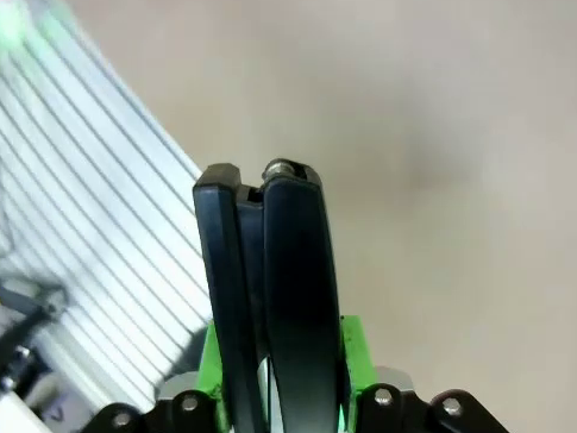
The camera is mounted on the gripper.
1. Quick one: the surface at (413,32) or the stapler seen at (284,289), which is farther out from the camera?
surface at (413,32)
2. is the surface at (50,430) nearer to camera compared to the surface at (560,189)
No
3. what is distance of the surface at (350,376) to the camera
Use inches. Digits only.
4.5
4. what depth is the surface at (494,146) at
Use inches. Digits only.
10.1
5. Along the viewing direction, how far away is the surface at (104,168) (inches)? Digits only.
18.8
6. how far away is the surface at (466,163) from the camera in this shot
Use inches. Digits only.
10.4
